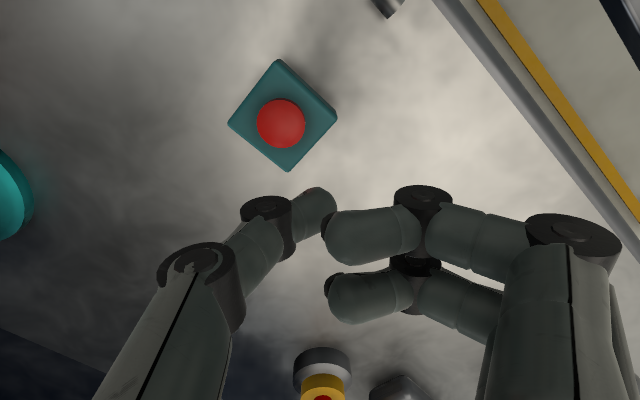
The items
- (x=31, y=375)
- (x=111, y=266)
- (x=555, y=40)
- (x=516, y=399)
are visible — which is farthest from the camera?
(x=555, y=40)

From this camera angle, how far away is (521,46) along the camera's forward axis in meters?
1.01

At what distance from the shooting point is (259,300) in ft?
1.05

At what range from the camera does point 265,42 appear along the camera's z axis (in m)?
0.21

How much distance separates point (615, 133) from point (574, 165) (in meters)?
1.23

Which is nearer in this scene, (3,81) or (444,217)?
(444,217)

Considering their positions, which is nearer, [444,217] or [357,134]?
[444,217]

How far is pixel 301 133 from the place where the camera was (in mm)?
208

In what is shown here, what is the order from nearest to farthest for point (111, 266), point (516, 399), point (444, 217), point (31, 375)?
point (516, 399) → point (444, 217) → point (111, 266) → point (31, 375)

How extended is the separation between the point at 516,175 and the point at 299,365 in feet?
0.96

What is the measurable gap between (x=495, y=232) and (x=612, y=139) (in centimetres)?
154.1

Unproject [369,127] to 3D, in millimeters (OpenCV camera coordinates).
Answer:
(38, -56, 240)

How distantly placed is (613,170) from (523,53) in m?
0.63

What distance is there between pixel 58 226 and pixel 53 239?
1.7cm

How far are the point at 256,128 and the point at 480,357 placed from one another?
36.5 cm

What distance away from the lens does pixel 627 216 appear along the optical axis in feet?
4.36

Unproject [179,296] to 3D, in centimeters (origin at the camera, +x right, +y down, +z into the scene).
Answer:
(-3.2, 2.2, 7.0)

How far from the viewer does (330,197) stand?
0.12 m

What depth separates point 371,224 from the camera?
3.18 inches

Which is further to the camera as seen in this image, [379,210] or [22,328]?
[22,328]

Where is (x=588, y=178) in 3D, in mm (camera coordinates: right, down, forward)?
(267, -21, 309)

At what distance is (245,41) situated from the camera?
0.21 meters

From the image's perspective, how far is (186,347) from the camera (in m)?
0.06
